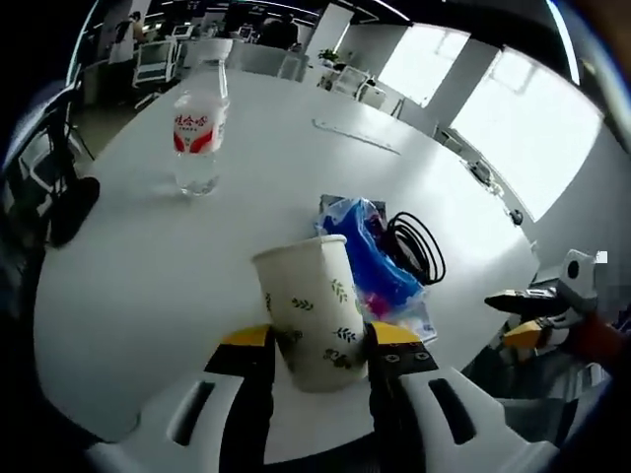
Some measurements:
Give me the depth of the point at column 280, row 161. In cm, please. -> 31.7 cm
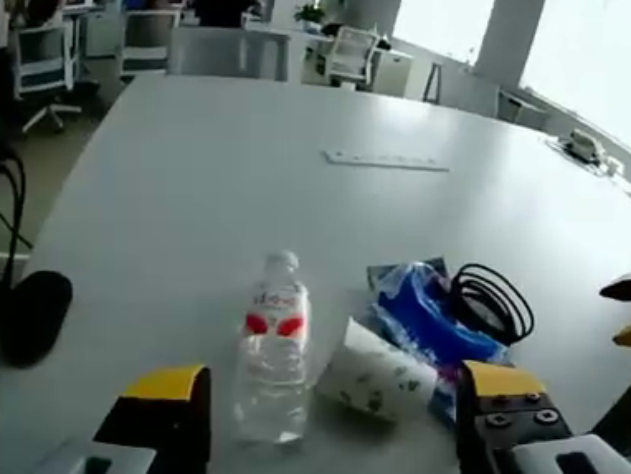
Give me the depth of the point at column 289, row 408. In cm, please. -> 23.3 cm
